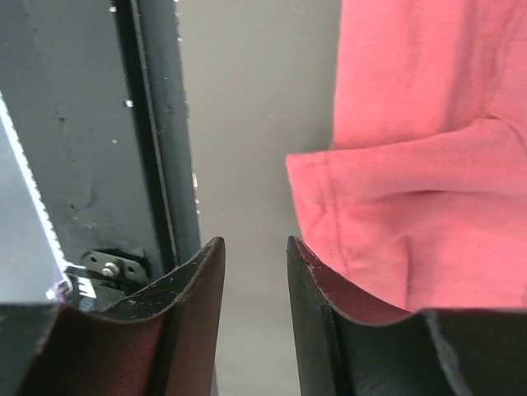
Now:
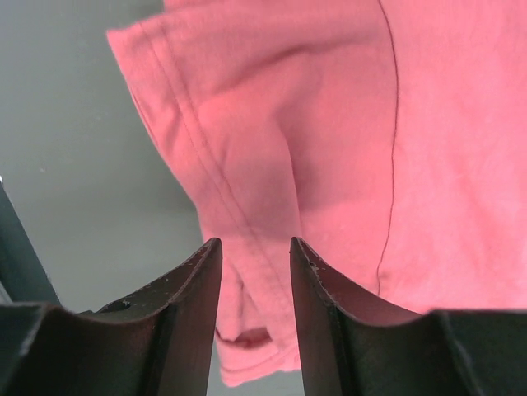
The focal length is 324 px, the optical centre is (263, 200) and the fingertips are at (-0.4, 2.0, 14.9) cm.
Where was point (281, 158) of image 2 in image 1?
[400, 263]
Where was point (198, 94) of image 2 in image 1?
[342, 202]
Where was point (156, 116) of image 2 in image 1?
[307, 209]
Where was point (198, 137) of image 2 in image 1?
[333, 229]
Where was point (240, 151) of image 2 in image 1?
[365, 249]
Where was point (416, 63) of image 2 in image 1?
out of view
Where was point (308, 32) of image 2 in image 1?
[449, 183]
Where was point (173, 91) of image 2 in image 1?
[323, 197]
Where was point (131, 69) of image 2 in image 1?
[297, 180]
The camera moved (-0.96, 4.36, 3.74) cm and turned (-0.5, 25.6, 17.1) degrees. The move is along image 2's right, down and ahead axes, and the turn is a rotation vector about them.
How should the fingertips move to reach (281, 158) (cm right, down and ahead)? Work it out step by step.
Same point in image 1: (400, 263)
Lens distortion: small
Corrected for the turn = (400, 263) rotated by (0.5, -25.6, -17.1) degrees = (260, 236)
Shift in y = 236 − 158 = 78 px
Pixels from centre = 236 − 200 = 36 px
Depth = (focal length × move down − pixels from centre × move ahead) / shift = (324 × 4.36 − 36 × 3.74) / 78 = (1412.64 − 134.64) / 78 = 1278 / 78 = 16.4 cm
Right of the camera = (x − centre x) × depth / focal length = (281 − 263) × 16.4 / 324 = 0.9 cm
Down from the camera = (y − centre y) × depth / focal length = (158 − 200) × 16.4 / 324 = -2.1 cm
Offset = (right, down, depth) − fingertips = (0.9, -2.1, 16.4) − (-0.4, 2.0, 14.9) = (1.3, -4.1, 1.5) cm
Would the fingertips close on that exact spot? no
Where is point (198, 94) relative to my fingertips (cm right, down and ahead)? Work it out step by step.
Same point in image 1: (342, 202)
Lens distortion: small
Corrected for the turn = (342, 202) rotated by (0.5, -25.6, -17.1) degrees = (194, 198)
Shift in y = 198 − 94 = 104 px
Pixels from centre = 198 − 200 = -2 px
Depth = (focal length × move down − pixels from centre × move ahead) / shift = (324 × 4.36 − (-2) × 3.74) / 104 = (1412.64 − (-7.48)) / 104 = 1420.12 / 104 = 13.7 cm
Right of the camera = (x − centre x) × depth / focal length = (198 − 263) × 13.7 / 324 = -2.7 cm
Down from the camera = (y − centre y) × depth / focal length = (94 − 200) × 13.7 / 324 = -4.5 cm
Offset = (right, down, depth) − fingertips = (-2.7, -4.5, 13.7) − (-0.4, 2.0, 14.9) = (-2.3, -6.5, -1.2) cm
Would the fingertips close on that exact spot? no
